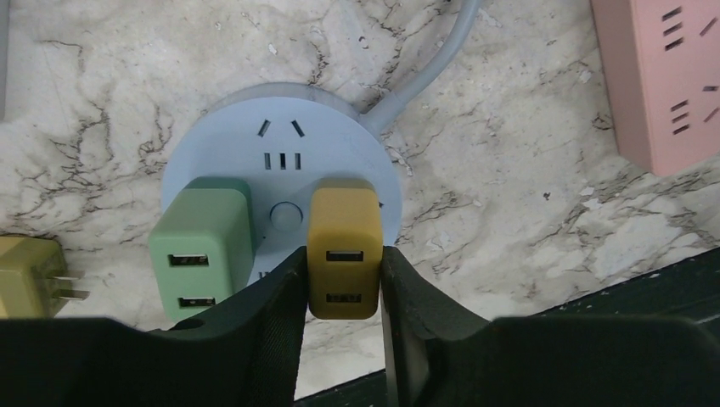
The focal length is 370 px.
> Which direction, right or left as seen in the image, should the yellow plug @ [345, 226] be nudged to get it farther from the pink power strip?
left
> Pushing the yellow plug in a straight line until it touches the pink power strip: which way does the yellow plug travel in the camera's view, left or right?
right
